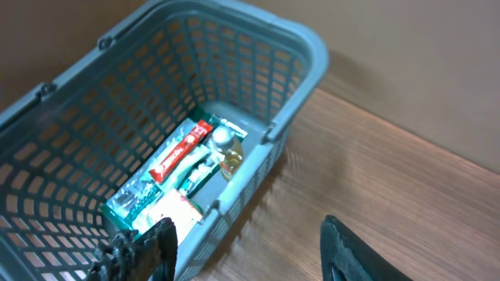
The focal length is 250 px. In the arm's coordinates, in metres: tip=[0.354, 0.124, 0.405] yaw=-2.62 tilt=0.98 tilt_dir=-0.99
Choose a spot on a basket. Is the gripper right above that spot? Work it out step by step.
Basket: at (211, 54)
Where the gripper would land: (266, 274)
Offset right in the picture ≈ -0.091 m
Offset up in the picture ≈ 0.351 m
Picture right, in the arm's axes = (cos(yaw), sin(yaw)) = (cos(-2.62), sin(-2.62)) = (-0.867, -0.498)
Picture up, in the arm's axes = (-sin(yaw), cos(yaw)) = (0.498, -0.867)
Move = offset right × picture right + offset up × picture up = -0.091 × (-0.867, -0.498) + 0.351 × (0.498, -0.867) = (0.254, -0.259) m
Goal = tip + move = (0.354, 0.124) + (0.254, -0.259) = (0.608, -0.135) m
Distance to move = √(0.254² + (-0.259)²) = 0.363 m
Lined up (within 0.02 m)? 0.363 ≥ 0.02, so no
